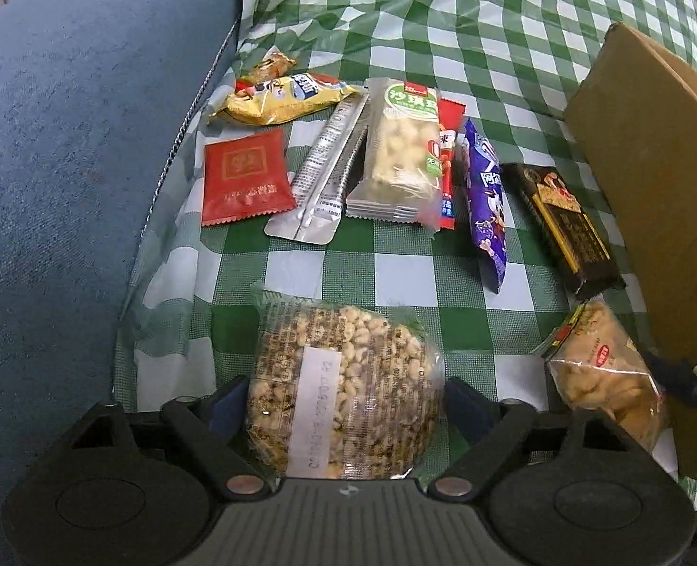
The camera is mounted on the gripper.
**Question:** Could you work out the distance between the silver strip pack @ <328, 164> and the spot at pixel <605, 162>? Give it in m. Roughly is fine. Just the number.
**Answer:** 0.24

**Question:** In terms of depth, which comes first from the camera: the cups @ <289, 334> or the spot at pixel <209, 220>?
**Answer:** not in frame

**Question:** In terms of distance to the camera, which is greater: the spot at pixel <496, 412> or the green checked cloth @ <456, 36>?
**Answer:** green checked cloth @ <456, 36>

**Question:** Let me know the depth of the round puffed-grain cake pack. Give it in m. Roughly is fine. Just the number.
**Answer:** 0.12

**Question:** How much distance separates the camera from the spot at pixel <113, 122>? Give it in m. Roughly is fine. Just the number.
**Answer:** 0.12

**Question:** From this vantage point, how far off is the yellow pack @ <280, 100>? Give it in m. Roughly is fine. Just the number.
**Answer:** 0.23

